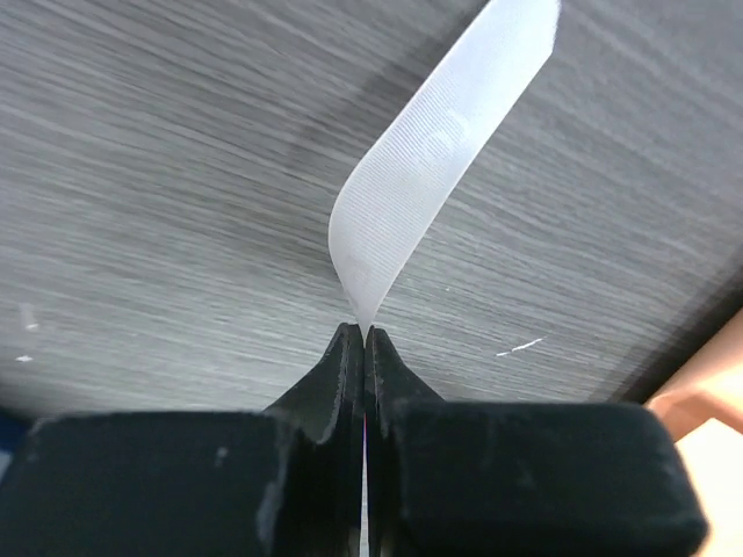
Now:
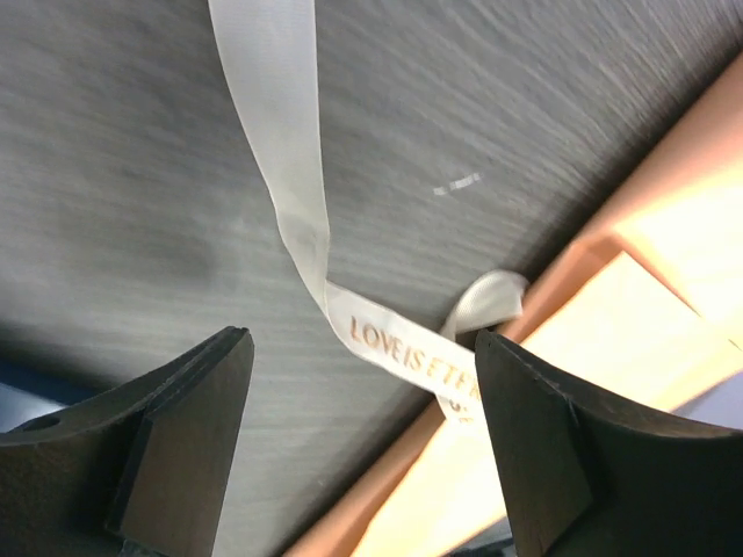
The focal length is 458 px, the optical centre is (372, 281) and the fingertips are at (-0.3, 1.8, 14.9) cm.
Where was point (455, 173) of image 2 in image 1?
[517, 339]
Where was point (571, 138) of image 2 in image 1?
[642, 300]
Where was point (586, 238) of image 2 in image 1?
[671, 394]
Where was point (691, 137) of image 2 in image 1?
out of view
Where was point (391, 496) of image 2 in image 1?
out of view
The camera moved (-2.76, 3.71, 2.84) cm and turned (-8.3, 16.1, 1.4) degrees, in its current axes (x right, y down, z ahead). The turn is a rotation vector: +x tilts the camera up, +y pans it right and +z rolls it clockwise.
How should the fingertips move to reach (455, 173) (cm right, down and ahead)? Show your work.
Match in image 1: (517, 339)
Lens distortion: small
With the camera's turn undone = (517, 339) rotated by (8.3, -16.1, -1.4) degrees = (384, 269)
Disparity in y = 269 - 173 = 96 px
Pixels from centre = 269 - 281 = -12 px
Depth = (focal length * move down - pixels from centre * move ahead) / disparity = (458 * 3.71 - (-12) * 2.84) / 96 = (1699.18 - (-34.08)) / 96 = 1733.26 / 96 = 18.1 cm
Right of the camera = (x - centre x) * depth / focal length = (455 - 372) * 18.1 / 458 = 3.3 cm
Down from the camera = (y - centre y) * depth / focal length = (173 - 281) * 18.1 / 458 = -4.3 cm
Offset = (right, down, depth) - fingertips = (3.3, -4.3, 18.1) - (-0.3, 1.8, 14.9) = (3.6, -6.1, 3.2) cm
Would the fingertips close on that exact spot? no
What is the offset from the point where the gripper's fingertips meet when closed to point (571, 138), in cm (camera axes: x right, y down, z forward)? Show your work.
Match in image 1: (642, 300)
Lens distortion: small
With the camera's turn undone = (642, 300) rotated by (8.3, -16.1, -1.4) degrees = (490, 230)
Disparity in y = 230 - 138 = 92 px
Pixels from centre = 230 - 281 = -51 px
Depth = (focal length * move down - pixels from centre * move ahead) / disparity = (458 * 3.71 - (-51) * 2.84) / 92 = (1699.18 - (-144.84)) / 92 = 1844.02 / 92 = 20.0 cm
Right of the camera = (x - centre x) * depth / focal length = (571 - 372) * 20.0 / 458 = 8.7 cm
Down from the camera = (y - centre y) * depth / focal length = (138 - 281) * 20.0 / 458 = -6.2 cm
Offset = (right, down, depth) - fingertips = (8.7, -6.2, 20.0) - (-0.3, 1.8, 14.9) = (9.0, -8.0, 5.1) cm
Would the fingertips close on that exact spot? no
